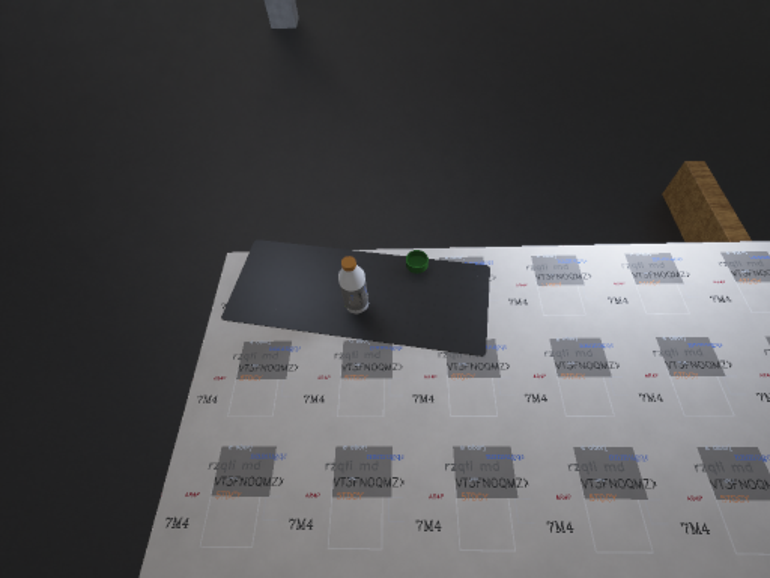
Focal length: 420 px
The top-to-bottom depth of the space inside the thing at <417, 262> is 0.8 inches.
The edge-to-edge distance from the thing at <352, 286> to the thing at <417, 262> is 5.0 inches.
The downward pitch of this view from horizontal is 57 degrees.
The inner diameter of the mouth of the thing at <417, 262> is 2.0 inches.
